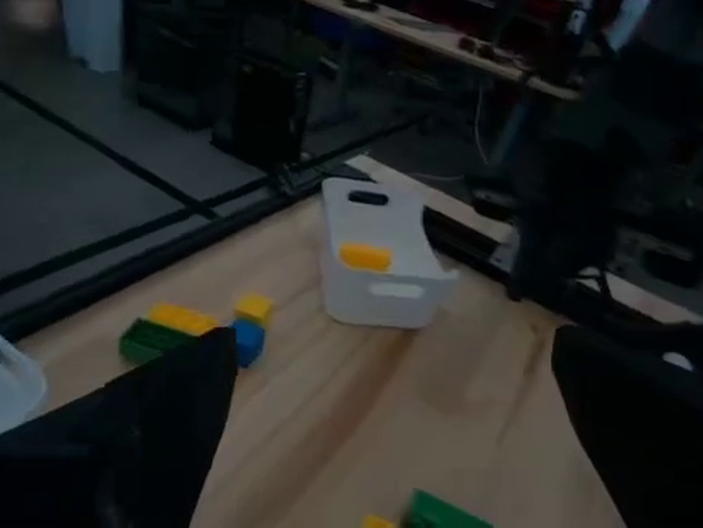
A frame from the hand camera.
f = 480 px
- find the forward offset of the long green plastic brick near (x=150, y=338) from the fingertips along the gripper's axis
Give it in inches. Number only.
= 10.8
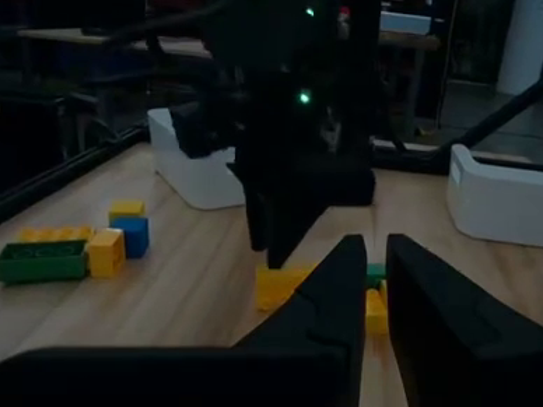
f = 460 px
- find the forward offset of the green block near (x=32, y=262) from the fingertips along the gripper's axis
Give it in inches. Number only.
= 9.0
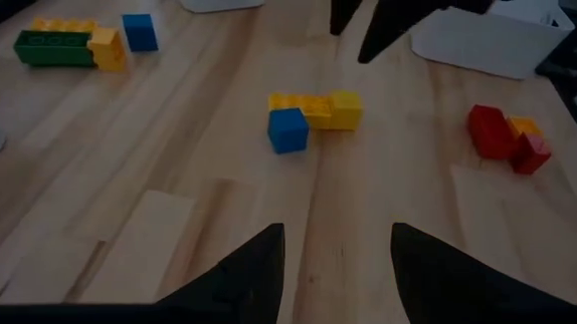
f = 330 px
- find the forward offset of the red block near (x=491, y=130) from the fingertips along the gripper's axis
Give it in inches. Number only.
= 10.0
